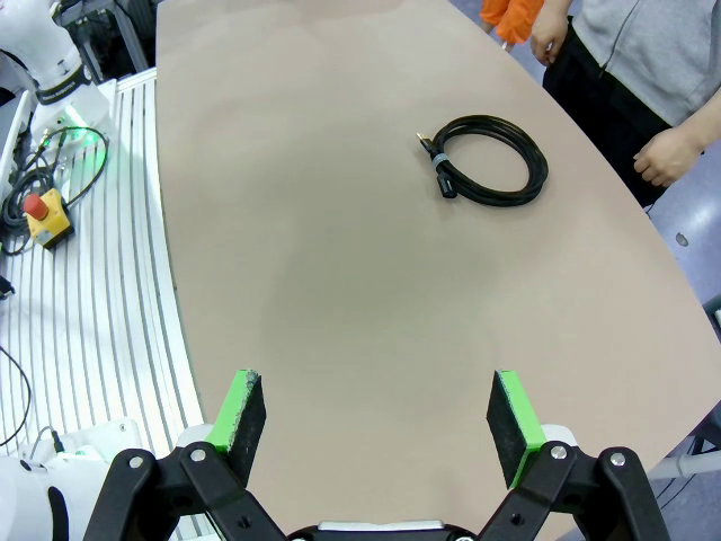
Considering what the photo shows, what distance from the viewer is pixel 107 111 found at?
0.750 meters

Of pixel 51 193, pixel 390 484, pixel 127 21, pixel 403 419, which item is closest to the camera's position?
pixel 390 484

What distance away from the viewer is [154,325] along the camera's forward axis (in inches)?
21.38

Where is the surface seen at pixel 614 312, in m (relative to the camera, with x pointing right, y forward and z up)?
(0.289, 0.403, -0.038)

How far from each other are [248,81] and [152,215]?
27.6 centimetres

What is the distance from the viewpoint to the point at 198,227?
0.445m

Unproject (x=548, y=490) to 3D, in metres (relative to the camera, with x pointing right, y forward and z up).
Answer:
(0.045, 0.081, -0.051)

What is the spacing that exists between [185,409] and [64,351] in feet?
0.812

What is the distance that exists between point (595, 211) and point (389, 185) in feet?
0.892

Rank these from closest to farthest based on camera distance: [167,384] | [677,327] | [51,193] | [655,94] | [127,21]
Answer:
[677,327] → [167,384] → [655,94] → [51,193] → [127,21]

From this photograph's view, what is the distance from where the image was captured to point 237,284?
41.4 cm

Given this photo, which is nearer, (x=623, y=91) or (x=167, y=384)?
(x=167, y=384)

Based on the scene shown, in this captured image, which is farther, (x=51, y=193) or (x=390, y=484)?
(x=51, y=193)

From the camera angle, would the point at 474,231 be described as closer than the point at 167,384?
Yes

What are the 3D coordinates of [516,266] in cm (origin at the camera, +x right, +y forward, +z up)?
(17.1, 42.6, 1.4)

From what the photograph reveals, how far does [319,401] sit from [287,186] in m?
0.253

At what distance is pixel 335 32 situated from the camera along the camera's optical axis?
0.631 meters

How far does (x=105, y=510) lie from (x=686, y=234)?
2.195 m

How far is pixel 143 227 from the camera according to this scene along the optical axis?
0.619 m

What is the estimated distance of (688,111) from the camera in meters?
0.503

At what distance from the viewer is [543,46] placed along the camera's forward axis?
74.9 centimetres

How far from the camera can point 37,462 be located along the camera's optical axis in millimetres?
309

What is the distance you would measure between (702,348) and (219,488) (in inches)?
21.80
